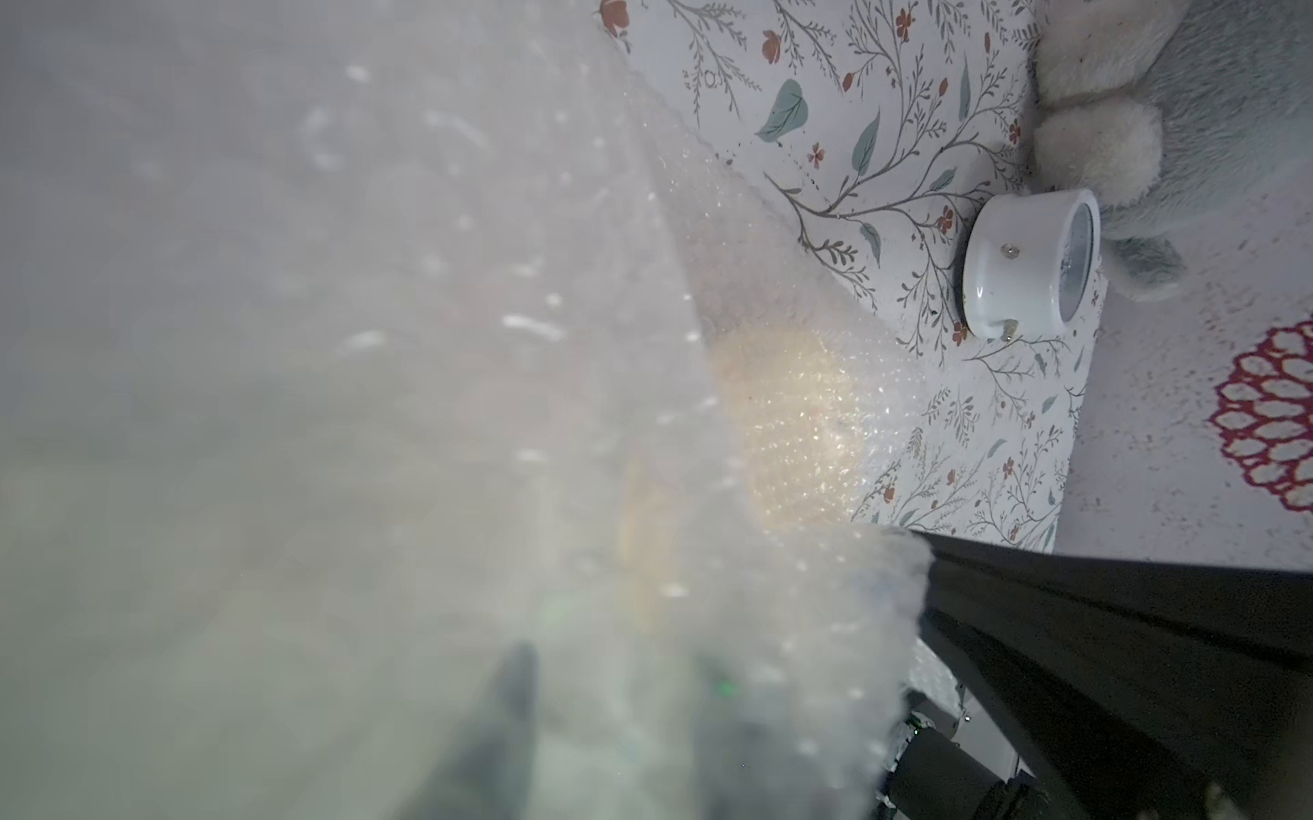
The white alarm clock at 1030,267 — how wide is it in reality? 92 mm
